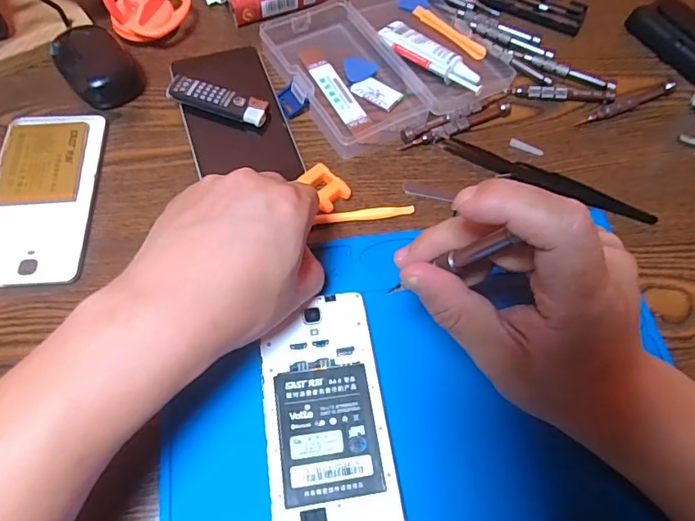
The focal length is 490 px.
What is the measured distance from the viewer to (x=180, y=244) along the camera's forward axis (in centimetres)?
23.5

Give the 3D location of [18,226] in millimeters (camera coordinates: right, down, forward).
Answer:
(-231, -24, 343)

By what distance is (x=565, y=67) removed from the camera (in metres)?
0.43

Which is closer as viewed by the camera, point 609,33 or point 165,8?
point 165,8

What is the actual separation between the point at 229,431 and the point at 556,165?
314 millimetres

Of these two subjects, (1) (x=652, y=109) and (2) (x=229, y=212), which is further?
(1) (x=652, y=109)

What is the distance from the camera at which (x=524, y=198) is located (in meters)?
0.17

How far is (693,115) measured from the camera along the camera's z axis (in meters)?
0.43

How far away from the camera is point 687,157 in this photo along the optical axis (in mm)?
403

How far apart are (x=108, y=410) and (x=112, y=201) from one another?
0.21 meters

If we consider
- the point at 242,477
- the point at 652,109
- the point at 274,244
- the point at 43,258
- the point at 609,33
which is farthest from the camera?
the point at 609,33

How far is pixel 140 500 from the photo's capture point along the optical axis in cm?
27.0

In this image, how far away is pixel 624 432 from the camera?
0.738 feet

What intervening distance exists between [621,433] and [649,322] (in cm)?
13.5

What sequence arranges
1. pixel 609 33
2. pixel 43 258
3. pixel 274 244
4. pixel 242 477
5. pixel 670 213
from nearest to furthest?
pixel 274 244
pixel 242 477
pixel 43 258
pixel 670 213
pixel 609 33

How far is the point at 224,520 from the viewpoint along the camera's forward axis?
26.7 cm

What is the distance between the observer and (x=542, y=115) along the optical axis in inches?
16.39

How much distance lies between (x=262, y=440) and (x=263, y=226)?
12.7 centimetres

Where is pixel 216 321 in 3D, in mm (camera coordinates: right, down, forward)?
(-60, 28, 226)

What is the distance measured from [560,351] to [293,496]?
0.17 meters

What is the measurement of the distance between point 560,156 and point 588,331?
0.26 metres

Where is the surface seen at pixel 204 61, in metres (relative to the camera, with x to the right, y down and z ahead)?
(-0.123, -0.172, 0.420)

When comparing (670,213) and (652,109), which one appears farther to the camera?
(652,109)
